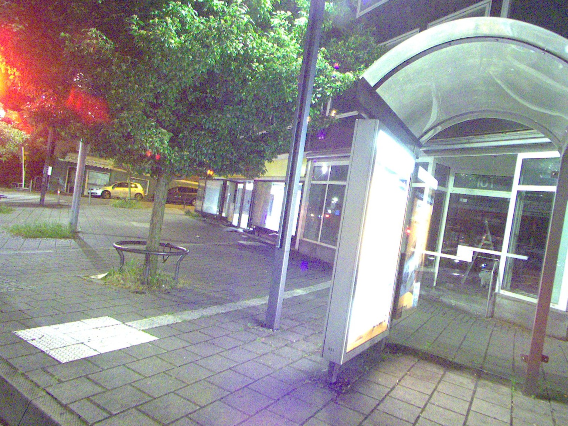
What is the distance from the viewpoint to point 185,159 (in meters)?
5.30

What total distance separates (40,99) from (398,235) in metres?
5.98

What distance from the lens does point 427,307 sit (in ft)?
22.1

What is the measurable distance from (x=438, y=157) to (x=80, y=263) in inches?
305

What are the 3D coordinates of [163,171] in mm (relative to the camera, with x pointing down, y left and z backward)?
(-659, 2008, -6211)

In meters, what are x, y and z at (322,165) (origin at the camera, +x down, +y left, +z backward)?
(-1.48, -1.28, -11.86)

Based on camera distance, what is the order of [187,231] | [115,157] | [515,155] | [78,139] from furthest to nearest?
1. [187,231]
2. [515,155]
3. [115,157]
4. [78,139]

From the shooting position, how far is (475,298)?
775cm

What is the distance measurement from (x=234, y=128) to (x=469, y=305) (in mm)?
5496

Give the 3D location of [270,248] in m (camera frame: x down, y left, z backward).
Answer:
(1.19, 0.45, -12.61)

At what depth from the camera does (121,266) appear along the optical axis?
7.37 meters

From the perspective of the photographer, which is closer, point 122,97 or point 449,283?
point 122,97

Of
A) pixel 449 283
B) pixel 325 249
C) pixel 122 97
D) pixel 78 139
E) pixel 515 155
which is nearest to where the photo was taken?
pixel 122 97

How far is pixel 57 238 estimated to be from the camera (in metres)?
9.70

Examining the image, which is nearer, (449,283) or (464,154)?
(464,154)

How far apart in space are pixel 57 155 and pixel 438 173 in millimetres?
33238

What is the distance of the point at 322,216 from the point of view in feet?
42.5

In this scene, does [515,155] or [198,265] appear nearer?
[515,155]

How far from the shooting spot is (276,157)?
6.79 metres

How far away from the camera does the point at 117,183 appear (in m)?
29.5

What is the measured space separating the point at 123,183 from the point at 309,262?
23.7 meters

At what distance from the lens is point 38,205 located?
721 inches

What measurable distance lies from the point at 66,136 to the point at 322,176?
8.34 meters
